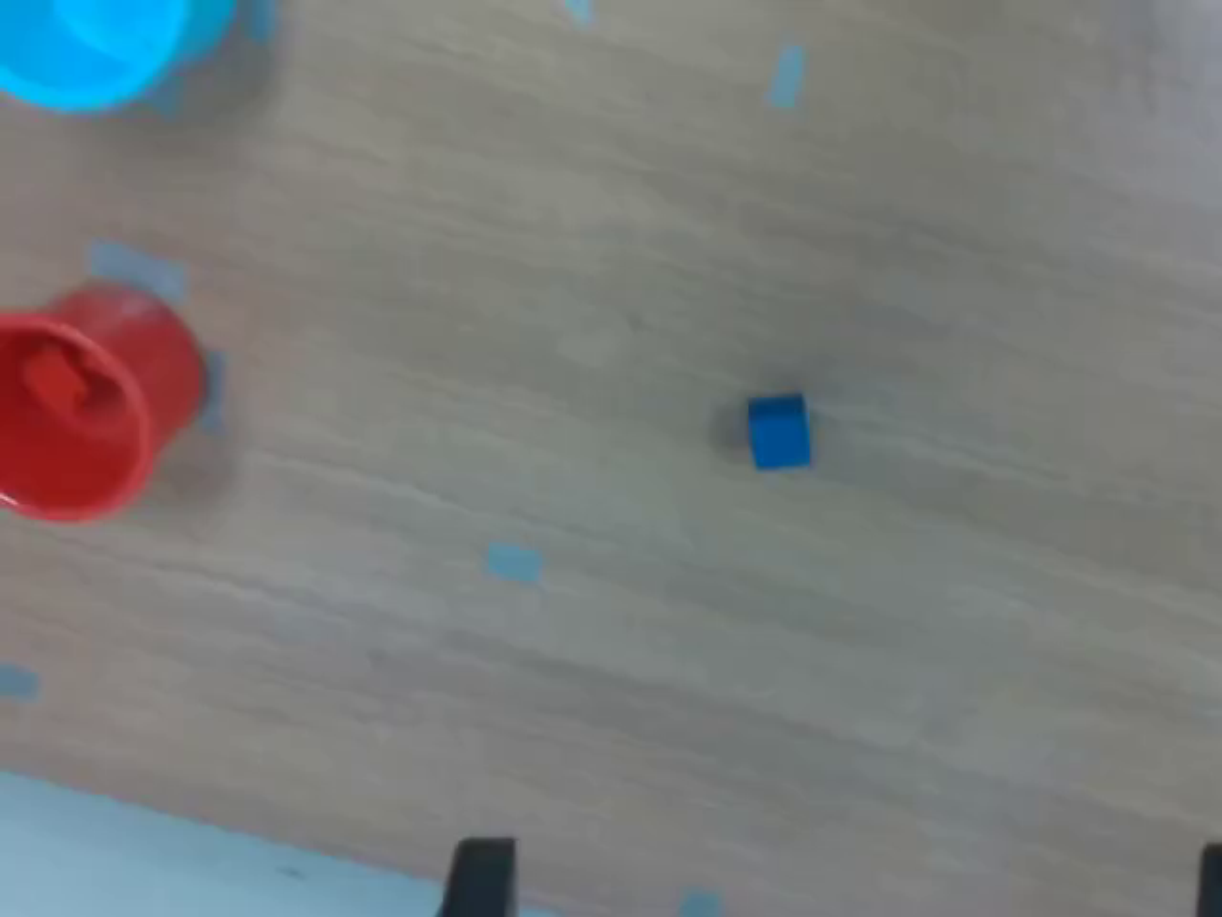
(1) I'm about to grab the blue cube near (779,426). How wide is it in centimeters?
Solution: 2.6
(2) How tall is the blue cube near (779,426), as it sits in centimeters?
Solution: 2.7
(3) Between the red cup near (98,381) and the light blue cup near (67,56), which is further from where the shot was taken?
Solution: red cup
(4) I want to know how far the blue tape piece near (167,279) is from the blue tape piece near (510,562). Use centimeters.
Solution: 20.5
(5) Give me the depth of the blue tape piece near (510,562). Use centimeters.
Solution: 57.4
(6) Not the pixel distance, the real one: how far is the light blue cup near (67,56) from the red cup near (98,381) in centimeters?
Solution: 14.9
